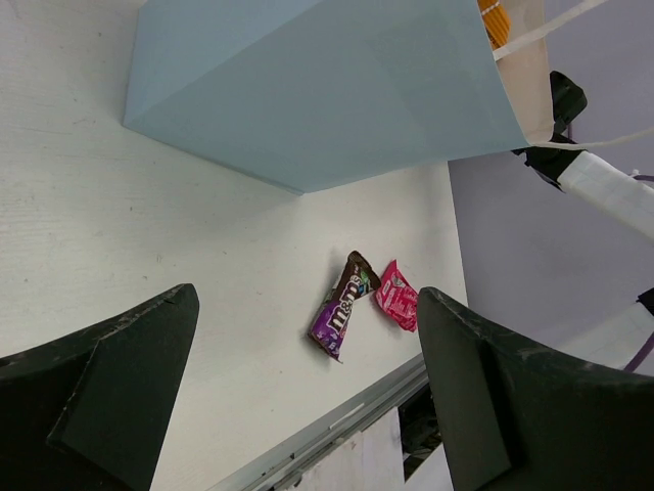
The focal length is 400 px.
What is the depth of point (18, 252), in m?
0.26
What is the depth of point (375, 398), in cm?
54.9
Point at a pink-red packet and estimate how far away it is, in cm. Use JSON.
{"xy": [395, 297], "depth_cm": 58.6}
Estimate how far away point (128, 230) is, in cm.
31.5
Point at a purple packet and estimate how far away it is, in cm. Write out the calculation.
Position in the image: (358, 280)
Edges: (322, 347), (368, 262)
Size in the image = √((368 - 322)² + (347 - 262)²) = 97 px
Physical size ≈ 12.0 cm
Distance = focal length · physical size / size in the image = 400 · 12.0 / 97 = 49.5 cm
